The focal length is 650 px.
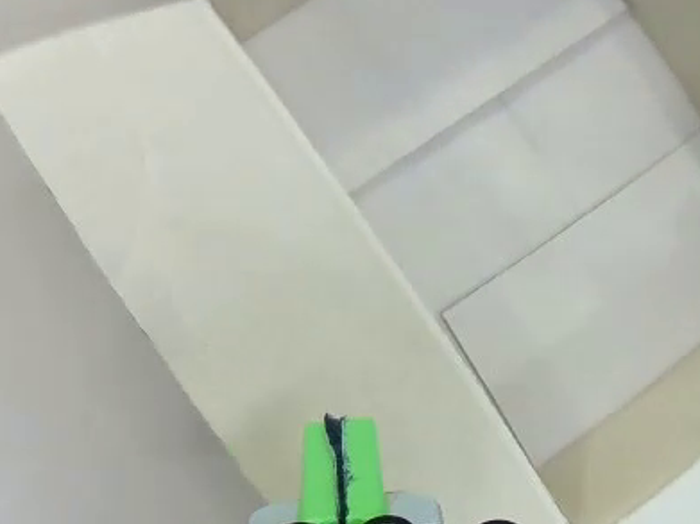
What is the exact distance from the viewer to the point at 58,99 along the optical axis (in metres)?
0.23

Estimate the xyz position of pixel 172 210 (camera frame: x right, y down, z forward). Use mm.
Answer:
(-68, -20, 244)

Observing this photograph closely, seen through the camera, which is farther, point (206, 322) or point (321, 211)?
point (321, 211)

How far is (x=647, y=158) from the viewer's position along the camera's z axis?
1.343 feet

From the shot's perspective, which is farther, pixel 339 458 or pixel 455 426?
pixel 455 426

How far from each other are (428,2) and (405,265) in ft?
0.57

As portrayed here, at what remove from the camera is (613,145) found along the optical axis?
409 mm

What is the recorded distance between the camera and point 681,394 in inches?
14.62

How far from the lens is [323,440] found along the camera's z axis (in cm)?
14.1

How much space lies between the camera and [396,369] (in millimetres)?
287

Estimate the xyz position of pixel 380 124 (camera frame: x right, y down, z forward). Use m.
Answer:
(0.020, -0.087, 0.403)

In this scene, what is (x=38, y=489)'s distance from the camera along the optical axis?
0.41 m

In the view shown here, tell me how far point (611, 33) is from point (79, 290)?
0.41 meters

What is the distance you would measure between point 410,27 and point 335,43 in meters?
0.05

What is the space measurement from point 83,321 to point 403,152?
23.8cm

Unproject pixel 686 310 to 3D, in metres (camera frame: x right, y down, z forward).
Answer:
(0.234, 0.032, 0.409)

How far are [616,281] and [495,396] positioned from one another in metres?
0.11

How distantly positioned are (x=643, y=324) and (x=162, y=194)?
1.066 ft

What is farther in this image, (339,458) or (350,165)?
(350,165)

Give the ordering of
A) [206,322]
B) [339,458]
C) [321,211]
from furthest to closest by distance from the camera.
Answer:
[321,211] > [206,322] > [339,458]

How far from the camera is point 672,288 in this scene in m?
0.41

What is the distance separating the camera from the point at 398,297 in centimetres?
30.2

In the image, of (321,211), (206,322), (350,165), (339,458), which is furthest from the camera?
(350,165)
